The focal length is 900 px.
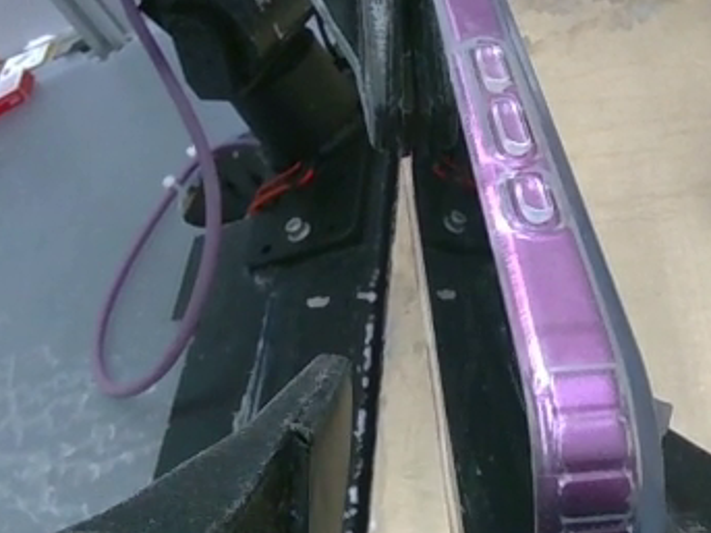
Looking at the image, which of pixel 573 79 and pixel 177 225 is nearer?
pixel 573 79

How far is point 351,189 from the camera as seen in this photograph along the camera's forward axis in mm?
501

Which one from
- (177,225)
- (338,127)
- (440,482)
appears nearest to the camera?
(440,482)

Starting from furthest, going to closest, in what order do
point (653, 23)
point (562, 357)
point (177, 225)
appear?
1. point (177, 225)
2. point (653, 23)
3. point (562, 357)

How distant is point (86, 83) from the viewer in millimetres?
812

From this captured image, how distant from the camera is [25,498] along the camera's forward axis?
47.3 centimetres

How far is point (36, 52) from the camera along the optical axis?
925 millimetres

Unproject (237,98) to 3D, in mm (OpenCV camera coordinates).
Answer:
(-64, -93, 509)

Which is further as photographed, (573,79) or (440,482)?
(573,79)

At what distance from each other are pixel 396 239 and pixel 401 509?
158 millimetres

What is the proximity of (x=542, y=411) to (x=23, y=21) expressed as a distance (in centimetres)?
104.5

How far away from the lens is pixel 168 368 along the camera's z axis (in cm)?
47.8

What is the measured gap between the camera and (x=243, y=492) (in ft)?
0.291

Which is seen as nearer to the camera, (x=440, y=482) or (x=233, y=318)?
(x=440, y=482)

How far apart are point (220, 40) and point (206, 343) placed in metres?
0.155

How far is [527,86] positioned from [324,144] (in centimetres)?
42.9

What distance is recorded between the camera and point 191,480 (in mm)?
93

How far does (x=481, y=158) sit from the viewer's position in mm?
97

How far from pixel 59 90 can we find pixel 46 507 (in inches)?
18.75

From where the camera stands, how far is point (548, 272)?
0.085 metres

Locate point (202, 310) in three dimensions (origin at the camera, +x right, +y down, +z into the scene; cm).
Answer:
(-8.1, 2.4, 50.0)

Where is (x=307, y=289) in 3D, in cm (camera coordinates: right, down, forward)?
(-2.3, 1.2, 47.3)

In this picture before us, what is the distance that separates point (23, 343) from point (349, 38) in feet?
1.411
